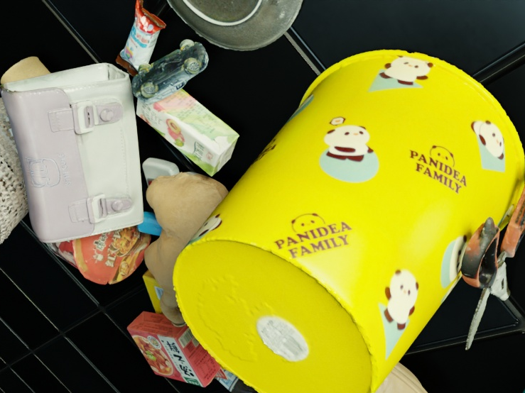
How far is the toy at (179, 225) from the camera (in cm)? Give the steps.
Endpoints: (209, 177), (164, 315)
Physical span: about 18.7 cm
Span in the image = sqrt((209 - 164)^2 + (315 - 177)^2) = 145 px
Focal length: about 650 px
Depth = focal length * physical span / span in the image = 650 * 18.7 / 145 = 83.8 cm
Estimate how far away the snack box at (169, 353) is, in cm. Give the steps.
Endpoints: (142, 311), (205, 387)
Physical span: about 14.9 cm
Span in the image = sqrt((205 - 142)^2 + (387 - 311)^2) = 99 px
Depth = focal length * physical span / span in the image = 650 * 14.9 / 99 = 97.8 cm
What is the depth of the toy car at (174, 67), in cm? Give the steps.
Endpoints: (132, 93), (206, 51)
Physical span: about 9.1 cm
Span in the image = sqrt((206 - 132)^2 + (93 - 51)^2) = 85 px
Depth = focal length * physical span / span in the image = 650 * 9.1 / 85 = 69.6 cm
